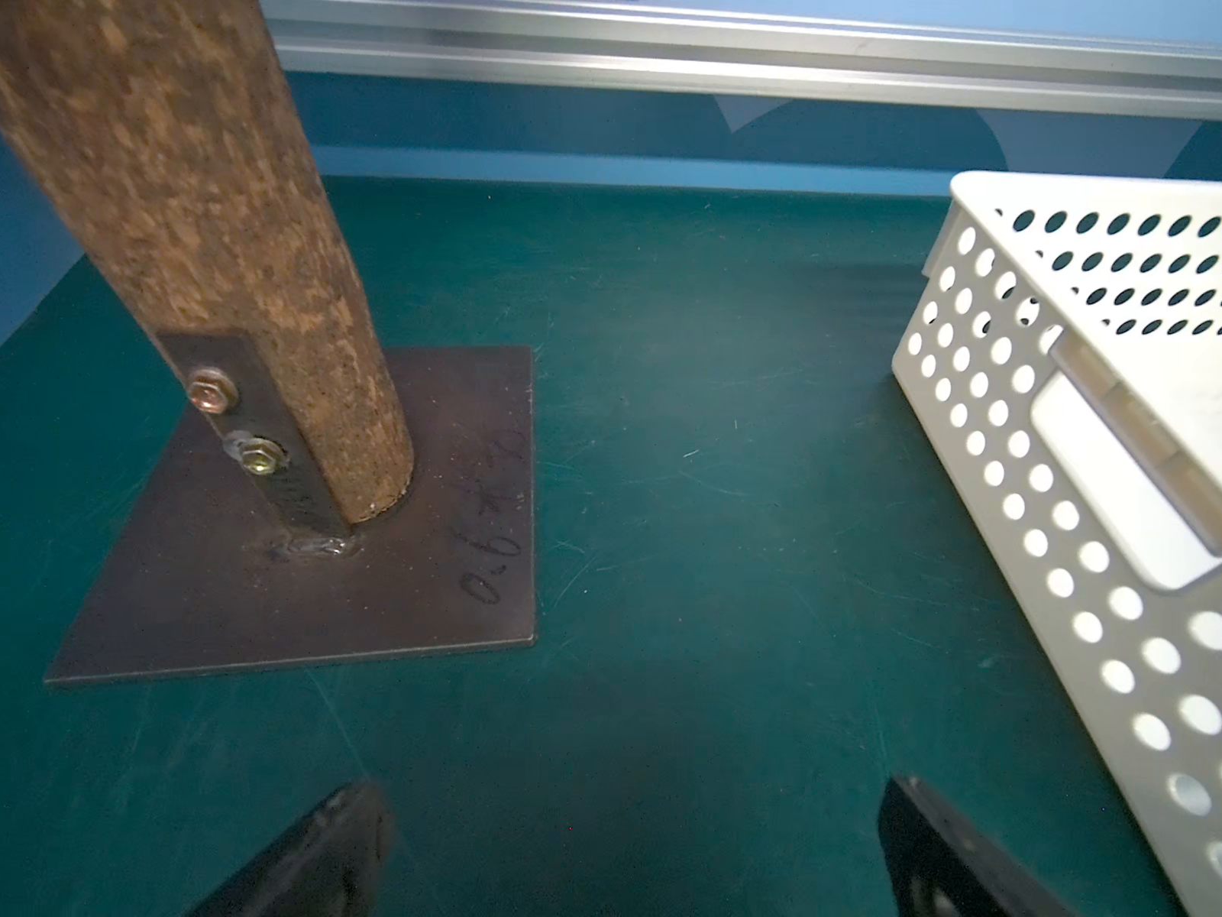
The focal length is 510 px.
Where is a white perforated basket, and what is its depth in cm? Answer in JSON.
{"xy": [1208, 651], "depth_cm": 12.0}
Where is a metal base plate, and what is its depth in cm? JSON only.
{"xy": [205, 600], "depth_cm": 16.2}
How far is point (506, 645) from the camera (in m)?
0.163
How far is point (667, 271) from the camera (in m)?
0.293
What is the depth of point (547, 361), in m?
0.243
